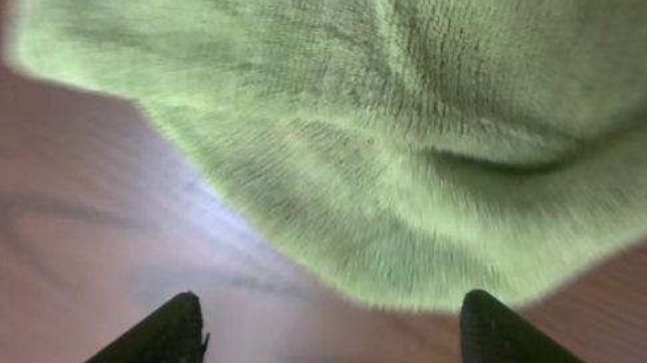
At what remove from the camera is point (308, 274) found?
0.216 meters

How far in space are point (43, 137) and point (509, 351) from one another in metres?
0.237

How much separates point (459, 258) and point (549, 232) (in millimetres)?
36

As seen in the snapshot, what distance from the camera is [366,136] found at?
0.585 feet

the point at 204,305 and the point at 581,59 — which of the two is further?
the point at 204,305

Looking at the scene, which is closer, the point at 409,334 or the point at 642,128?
the point at 642,128

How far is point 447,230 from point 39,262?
0.765 ft

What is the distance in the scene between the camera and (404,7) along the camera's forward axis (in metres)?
0.162

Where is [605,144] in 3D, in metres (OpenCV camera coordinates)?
(0.103, -0.014, 0.155)

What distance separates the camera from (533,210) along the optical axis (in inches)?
5.86

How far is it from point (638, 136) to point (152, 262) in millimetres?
229

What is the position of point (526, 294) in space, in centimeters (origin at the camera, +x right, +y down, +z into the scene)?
(7.9, 4.4, 16.9)

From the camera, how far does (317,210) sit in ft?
0.650

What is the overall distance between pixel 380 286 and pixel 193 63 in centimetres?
12.3

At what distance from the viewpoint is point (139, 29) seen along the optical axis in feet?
0.589

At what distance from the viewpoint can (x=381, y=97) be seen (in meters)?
0.161

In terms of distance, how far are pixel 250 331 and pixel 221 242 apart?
0.179 feet

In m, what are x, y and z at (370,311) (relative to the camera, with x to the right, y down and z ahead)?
(0.024, 0.065, 0.216)

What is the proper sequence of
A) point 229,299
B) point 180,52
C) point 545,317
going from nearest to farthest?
point 180,52 < point 545,317 < point 229,299

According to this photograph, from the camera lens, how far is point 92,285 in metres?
0.251

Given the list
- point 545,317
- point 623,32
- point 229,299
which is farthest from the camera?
point 229,299

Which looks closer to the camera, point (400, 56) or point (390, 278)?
point (400, 56)

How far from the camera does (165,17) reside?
0.178 meters
